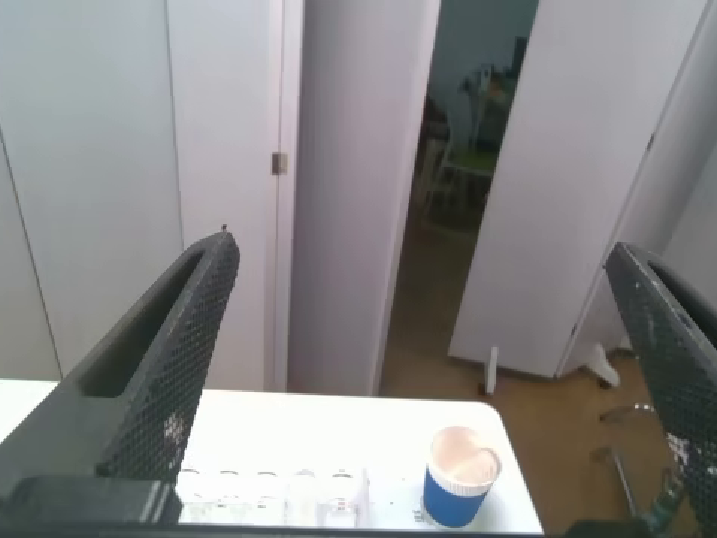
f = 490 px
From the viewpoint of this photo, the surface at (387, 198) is 113.0 centimeters away.
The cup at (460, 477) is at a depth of 46.8 centimeters.
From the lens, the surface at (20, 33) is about 106.3 centimeters away.
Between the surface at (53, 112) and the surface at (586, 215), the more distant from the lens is the surface at (586, 215).
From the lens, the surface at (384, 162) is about 109.8 centimeters away.
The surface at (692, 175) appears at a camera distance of 155.8 centimeters.
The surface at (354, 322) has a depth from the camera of 134.7 centimeters.
